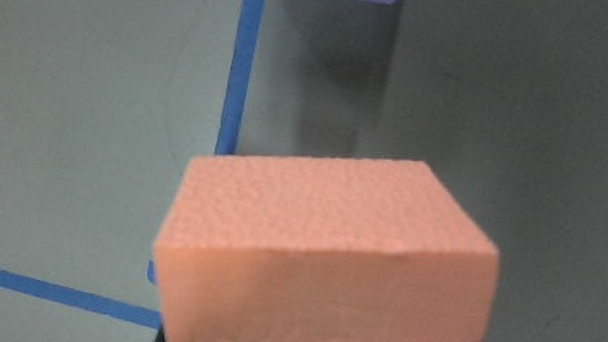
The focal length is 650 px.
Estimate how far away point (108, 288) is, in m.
0.333
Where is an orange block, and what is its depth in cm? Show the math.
Location: (328, 283)
Edge pixels: (166, 330), (484, 330)
Span in pixels = 484 - 166 = 318 px
Real span ≈ 5.6 cm
Distance from the camera = focal length × real span / span in pixels = 650 × 5.6 / 318 = 11.4 cm
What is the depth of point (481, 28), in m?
0.286
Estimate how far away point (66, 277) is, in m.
0.335
